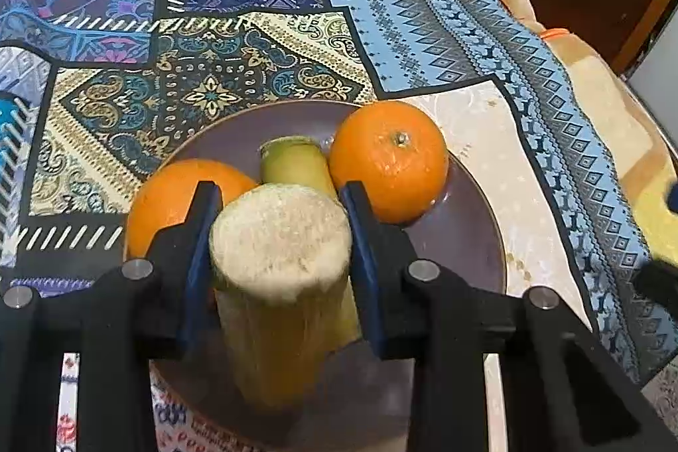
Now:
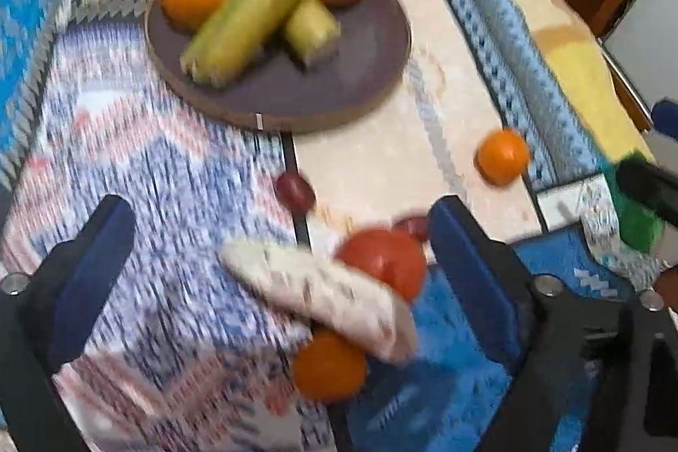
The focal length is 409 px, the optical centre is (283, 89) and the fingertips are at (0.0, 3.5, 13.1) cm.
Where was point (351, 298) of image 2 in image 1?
out of view
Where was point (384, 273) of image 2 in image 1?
out of view
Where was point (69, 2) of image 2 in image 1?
[15, 213]
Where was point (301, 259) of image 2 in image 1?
out of view
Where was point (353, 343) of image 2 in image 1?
out of view
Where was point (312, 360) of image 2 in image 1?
out of view
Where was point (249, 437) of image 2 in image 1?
out of view
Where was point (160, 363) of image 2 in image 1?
out of view
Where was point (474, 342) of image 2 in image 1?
out of view
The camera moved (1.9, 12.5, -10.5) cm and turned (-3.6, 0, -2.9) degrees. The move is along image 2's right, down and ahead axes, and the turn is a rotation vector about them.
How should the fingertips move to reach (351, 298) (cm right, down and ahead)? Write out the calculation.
In image 1: out of view, so can't triangulate
Depth by eye ≈ 13.6 cm
Right of the camera ≈ 2.5 cm
Down from the camera ≈ 7.8 cm
From the fingertips = (right, down, depth) − fingertips = (2.5, 7.8, 13.6) − (0.0, 3.5, 13.1) = (2.5, 4.3, 0.5) cm
Would the fingertips close on that exact spot? no
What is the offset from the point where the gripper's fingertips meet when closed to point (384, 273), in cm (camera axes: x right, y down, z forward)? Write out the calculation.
In image 1: out of view, so can't triangulate
Depth by eye ≈ 16.0 cm
Right of the camera ≈ 4.4 cm
Down from the camera ≈ 8.0 cm
From the fingertips = (right, down, depth) − fingertips = (4.4, 8.0, 16.0) − (0.0, 3.5, 13.1) = (4.4, 4.5, 2.9) cm
Would the fingertips close on that exact spot? no
